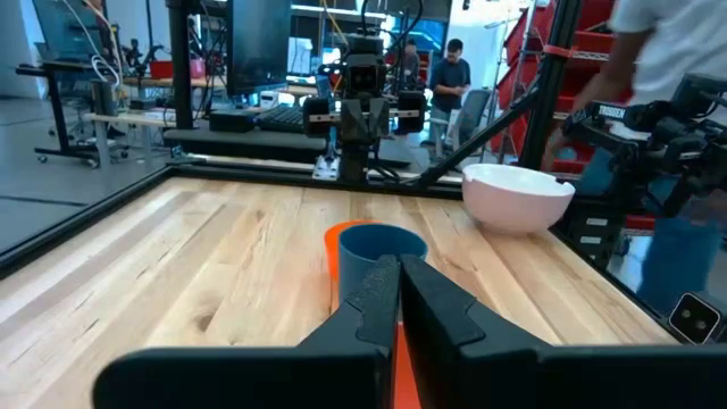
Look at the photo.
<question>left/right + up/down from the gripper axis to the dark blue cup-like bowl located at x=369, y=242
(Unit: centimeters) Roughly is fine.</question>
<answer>left 1 centimeter, down 10 centimeters</answer>
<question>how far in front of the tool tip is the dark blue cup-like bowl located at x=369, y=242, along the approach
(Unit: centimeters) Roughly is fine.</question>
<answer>23 centimeters</answer>
